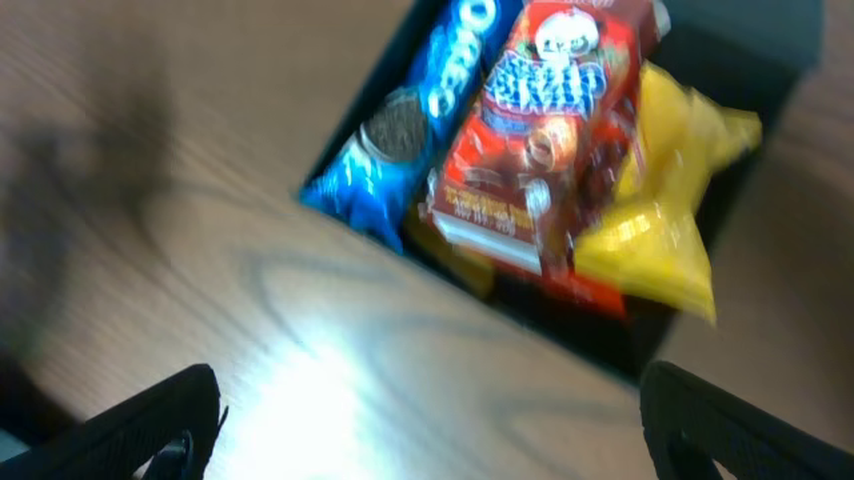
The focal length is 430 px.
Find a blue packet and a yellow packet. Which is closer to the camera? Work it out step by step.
Blue packet: at (363, 191), depth ≈ 20.8 cm
Yellow packet: at (642, 254), depth ≈ 18.3 cm
Depths: 18.3 < 20.8
Closer to the camera: yellow packet
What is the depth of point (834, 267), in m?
0.27
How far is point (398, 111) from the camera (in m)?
0.21
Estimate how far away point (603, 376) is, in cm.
27.3
